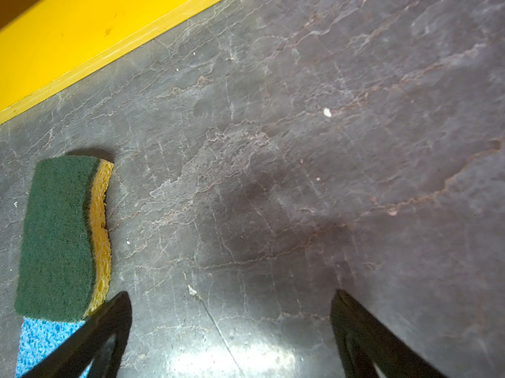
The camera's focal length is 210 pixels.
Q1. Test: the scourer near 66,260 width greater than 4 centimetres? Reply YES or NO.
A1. YES

